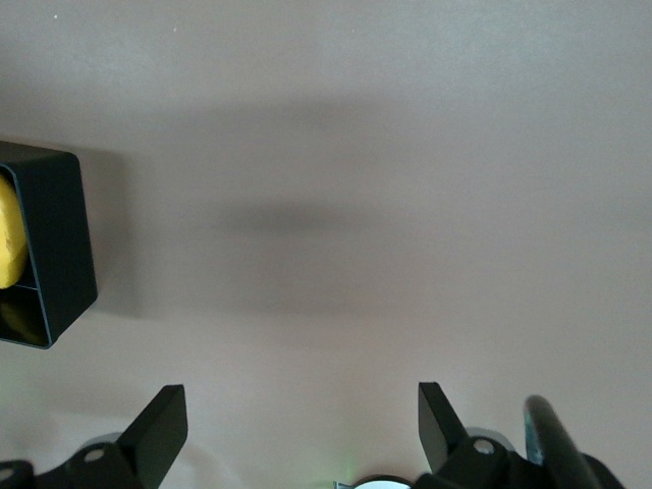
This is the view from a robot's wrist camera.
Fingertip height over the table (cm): 32.1
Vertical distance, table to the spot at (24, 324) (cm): 6.7
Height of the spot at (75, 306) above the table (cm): 4.8
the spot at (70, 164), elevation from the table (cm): 1.9
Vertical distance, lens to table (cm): 44.4
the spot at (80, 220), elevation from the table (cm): 1.6
